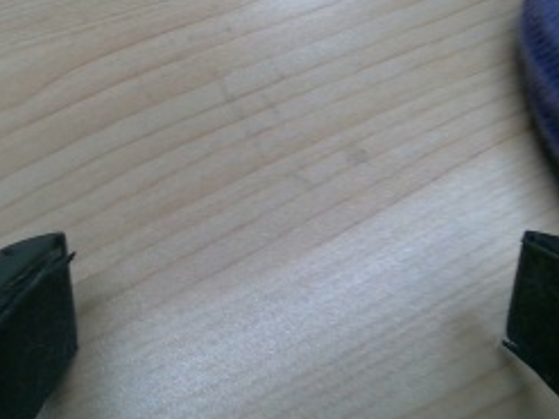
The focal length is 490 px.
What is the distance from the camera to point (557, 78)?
0.149 m

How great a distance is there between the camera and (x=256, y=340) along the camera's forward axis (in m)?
0.117

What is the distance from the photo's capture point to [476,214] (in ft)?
0.457

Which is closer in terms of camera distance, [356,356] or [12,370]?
[12,370]

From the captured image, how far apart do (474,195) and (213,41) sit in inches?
3.51

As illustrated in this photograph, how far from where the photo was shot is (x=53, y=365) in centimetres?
8.2

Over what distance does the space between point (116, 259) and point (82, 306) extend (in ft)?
0.046

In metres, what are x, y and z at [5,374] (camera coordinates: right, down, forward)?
(-0.039, 0.024, 0.067)

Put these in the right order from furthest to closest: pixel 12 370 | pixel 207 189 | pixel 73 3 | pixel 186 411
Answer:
1. pixel 73 3
2. pixel 207 189
3. pixel 186 411
4. pixel 12 370

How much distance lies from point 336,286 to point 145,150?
2.48 inches

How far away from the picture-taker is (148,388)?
0.109 m

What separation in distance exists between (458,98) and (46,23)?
0.417 feet

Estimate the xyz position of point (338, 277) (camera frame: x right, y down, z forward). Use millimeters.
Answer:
(15, 17, 126)

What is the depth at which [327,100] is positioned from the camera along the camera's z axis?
146 mm

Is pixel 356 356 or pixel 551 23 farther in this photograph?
pixel 551 23

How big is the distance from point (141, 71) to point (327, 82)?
0.055m

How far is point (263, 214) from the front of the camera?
0.424ft

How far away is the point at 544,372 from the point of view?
9.1cm

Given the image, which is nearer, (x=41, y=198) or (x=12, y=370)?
(x=12, y=370)

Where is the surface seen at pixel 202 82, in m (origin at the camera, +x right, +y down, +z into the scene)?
(-0.023, -0.037, 0.144)

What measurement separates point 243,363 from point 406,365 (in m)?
0.039

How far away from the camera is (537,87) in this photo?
154mm

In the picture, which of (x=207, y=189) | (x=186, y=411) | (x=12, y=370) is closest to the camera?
(x=12, y=370)
